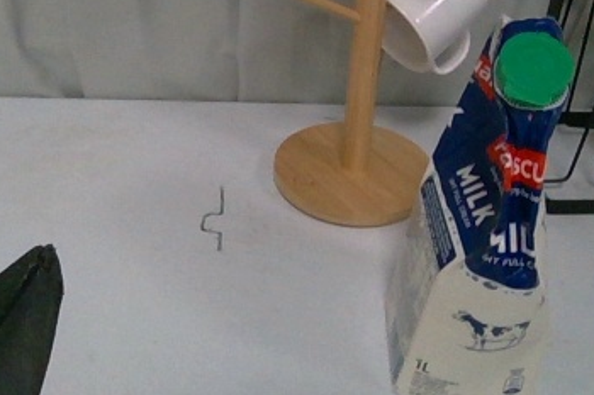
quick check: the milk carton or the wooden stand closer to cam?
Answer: milk carton
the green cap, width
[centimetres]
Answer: 3.1
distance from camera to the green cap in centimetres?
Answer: 27.6
